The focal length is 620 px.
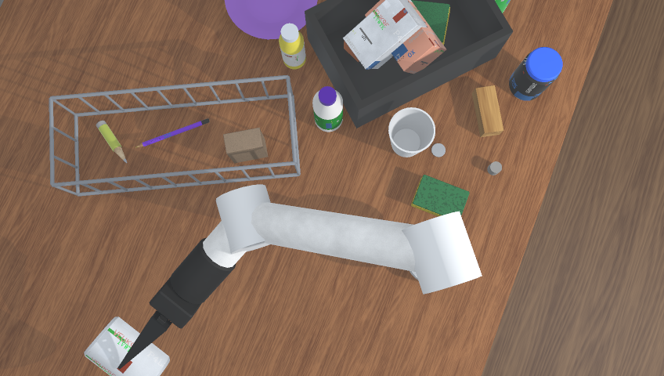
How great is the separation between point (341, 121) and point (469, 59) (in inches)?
9.93

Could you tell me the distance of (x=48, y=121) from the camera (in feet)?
3.840

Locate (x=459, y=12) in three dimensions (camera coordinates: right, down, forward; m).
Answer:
(0.245, -0.337, 1.196)

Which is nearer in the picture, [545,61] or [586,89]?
[545,61]

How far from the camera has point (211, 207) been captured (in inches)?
44.92

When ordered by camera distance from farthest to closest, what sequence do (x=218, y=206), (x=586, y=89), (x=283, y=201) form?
(x=586, y=89) → (x=283, y=201) → (x=218, y=206)

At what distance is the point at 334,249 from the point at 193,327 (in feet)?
1.485

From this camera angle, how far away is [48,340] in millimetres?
1104

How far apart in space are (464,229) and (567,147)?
1220mm

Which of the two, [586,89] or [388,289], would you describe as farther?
[586,89]

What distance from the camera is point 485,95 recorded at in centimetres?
113.8

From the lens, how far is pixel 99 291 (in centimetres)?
111.8

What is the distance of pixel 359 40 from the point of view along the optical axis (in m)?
1.067

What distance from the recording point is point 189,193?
1146 mm

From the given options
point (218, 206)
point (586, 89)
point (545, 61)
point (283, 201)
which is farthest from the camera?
point (586, 89)

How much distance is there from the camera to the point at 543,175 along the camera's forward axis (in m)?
1.145

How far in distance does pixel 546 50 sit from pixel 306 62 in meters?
0.434

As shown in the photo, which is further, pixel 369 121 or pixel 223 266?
pixel 369 121

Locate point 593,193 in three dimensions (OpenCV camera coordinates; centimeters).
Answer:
(74.9, 1.5, 177.8)

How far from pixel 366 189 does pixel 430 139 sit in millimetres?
153

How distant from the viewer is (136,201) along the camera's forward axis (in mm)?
1144

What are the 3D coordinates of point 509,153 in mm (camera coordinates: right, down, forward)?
(329, -63, 1152)

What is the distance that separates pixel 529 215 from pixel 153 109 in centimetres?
72.3
